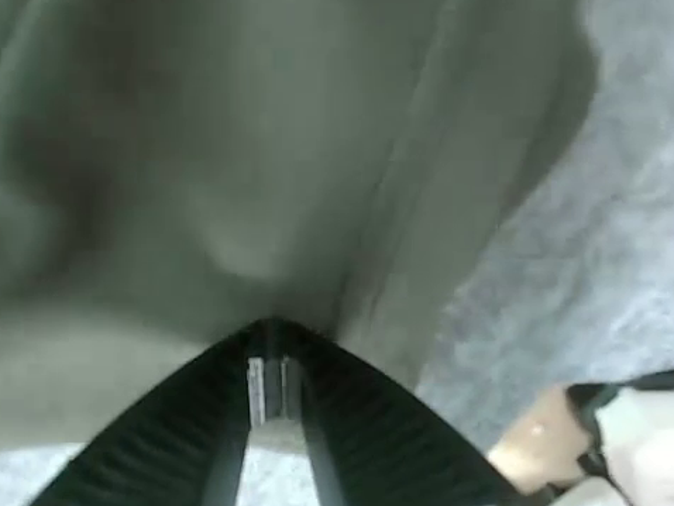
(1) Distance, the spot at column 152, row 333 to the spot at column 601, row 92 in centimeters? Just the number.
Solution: 9.2
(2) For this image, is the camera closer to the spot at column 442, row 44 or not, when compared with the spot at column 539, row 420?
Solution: yes
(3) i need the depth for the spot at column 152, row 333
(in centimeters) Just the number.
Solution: 11.8
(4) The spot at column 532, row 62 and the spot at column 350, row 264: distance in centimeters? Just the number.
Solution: 4.7
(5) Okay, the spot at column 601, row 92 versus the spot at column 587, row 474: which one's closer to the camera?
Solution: spot at column 601, row 92
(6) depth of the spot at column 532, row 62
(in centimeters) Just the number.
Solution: 10.3
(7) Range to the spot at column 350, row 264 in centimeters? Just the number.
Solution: 11.9
